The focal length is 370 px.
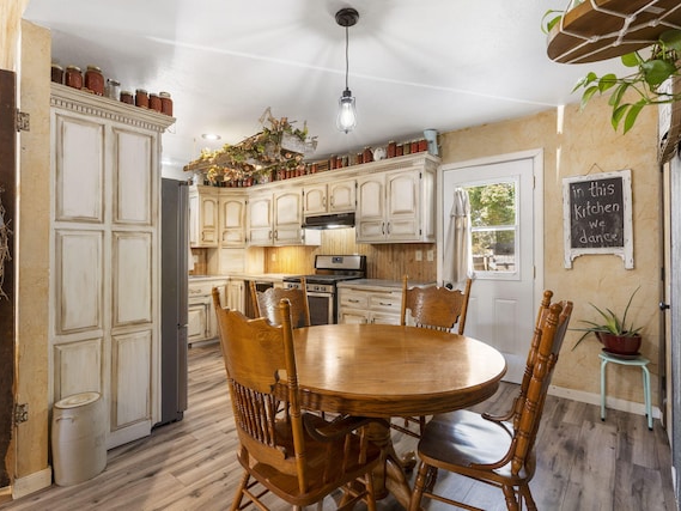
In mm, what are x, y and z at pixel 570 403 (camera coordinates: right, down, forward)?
(1903, 1232, 3151)

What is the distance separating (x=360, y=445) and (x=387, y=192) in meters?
3.06

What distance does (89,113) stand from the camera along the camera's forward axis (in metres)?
2.22

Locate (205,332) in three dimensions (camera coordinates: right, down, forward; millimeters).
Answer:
(-1768, 998, 4781)

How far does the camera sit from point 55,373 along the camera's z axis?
2.07 metres

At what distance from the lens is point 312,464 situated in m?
1.32

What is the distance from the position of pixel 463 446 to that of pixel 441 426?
0.57 ft

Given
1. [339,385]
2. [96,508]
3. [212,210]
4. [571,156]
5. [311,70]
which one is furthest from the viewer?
[212,210]

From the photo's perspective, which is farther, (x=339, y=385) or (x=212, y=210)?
(x=212, y=210)

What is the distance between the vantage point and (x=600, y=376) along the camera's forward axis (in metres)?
3.13

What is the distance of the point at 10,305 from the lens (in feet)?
5.68

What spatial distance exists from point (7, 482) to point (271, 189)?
13.4ft

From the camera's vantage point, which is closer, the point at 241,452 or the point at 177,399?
the point at 241,452

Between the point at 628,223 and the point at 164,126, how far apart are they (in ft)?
11.8

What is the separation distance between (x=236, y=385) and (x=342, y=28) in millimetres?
1999

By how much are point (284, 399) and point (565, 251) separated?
303 cm

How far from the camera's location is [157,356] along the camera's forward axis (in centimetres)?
257

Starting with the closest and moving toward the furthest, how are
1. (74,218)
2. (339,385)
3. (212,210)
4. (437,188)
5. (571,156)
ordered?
(339,385), (74,218), (571,156), (437,188), (212,210)

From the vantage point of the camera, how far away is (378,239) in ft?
13.6

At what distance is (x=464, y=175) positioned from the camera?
3855 mm

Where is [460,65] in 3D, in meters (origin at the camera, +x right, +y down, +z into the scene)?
(0.82, -1.30, 2.57)

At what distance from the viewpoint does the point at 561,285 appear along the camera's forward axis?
131 inches

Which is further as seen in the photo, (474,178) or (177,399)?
(474,178)
